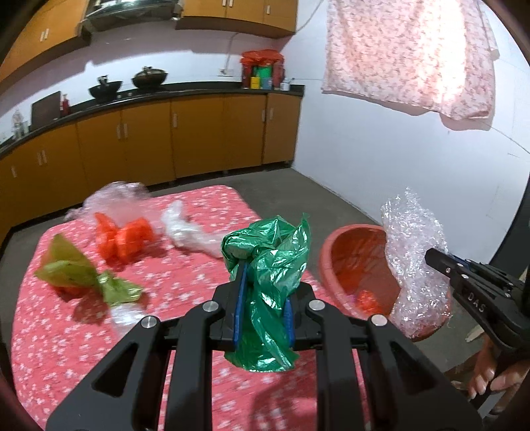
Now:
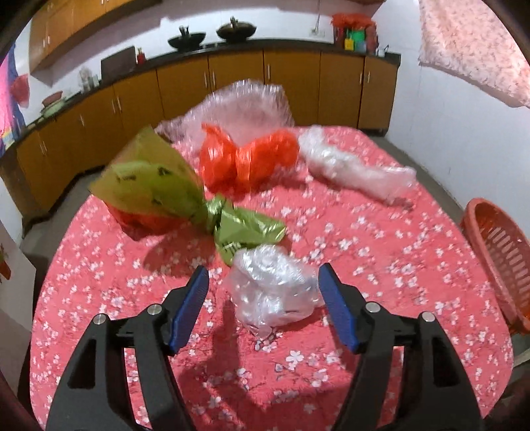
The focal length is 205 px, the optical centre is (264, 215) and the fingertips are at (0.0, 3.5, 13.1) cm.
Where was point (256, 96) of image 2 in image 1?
[122, 192]
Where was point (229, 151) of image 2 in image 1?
[111, 234]
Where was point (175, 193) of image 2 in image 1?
[79, 273]
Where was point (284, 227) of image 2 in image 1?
[142, 289]
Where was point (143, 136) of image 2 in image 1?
[56, 238]
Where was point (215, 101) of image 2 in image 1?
[98, 196]
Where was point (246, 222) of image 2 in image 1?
[118, 289]
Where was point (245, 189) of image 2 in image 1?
[125, 261]
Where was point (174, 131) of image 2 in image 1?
[79, 216]
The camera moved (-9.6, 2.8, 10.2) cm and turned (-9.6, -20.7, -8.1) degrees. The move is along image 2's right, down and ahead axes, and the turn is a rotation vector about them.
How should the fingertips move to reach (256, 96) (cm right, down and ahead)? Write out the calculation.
Same point in image 1: (122, 192)
Lens distortion: too large to triangulate
Estimated depth ≈ 19.9 cm
Right of the camera ≈ -0.9 cm
Down from the camera ≈ -13.2 cm
From the fingertips = (right, down, depth) - fingertips = (-0.9, -13.2, 19.9) - (0.0, 3.5, 13.1) = (-0.9, -16.7, 6.8) cm
Between the fingers? no
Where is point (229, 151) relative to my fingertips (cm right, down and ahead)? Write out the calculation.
Same point in image 1: (111, 234)
Lens distortion: too large to triangulate
Estimated depth ≈ 21.9 cm
Right of the camera ≈ -3.9 cm
Down from the camera ≈ -7.2 cm
From the fingertips = (right, down, depth) - fingertips = (-3.9, -7.2, 21.9) - (0.0, 3.5, 13.1) = (-3.9, -10.7, 8.8) cm
Between the fingers? no
